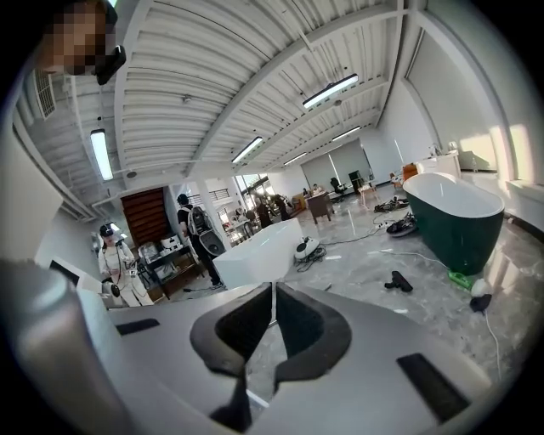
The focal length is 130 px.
Q: Depth to the spot at pixel [274, 323], please.
A: Somewhere near 0.98 m.
Q: Depth to the spot at pixel [330, 110], please.
A: Somewhere near 2.94 m.
Q: Depth to the spot at pixel [253, 270], please.
A: Somewhere near 1.32 m.
Q: Depth to the spot at pixel [223, 262], please.
A: Somewhere near 1.53 m.
Q: Depth to the spot at pixel [388, 174], please.
A: Somewhere near 4.16 m.
Q: Depth to the spot at pixel [171, 194], please.
A: Somewhere near 3.11 m.
Q: i need the depth for the spot at pixel [258, 106]
A: Looks like 2.12 m.
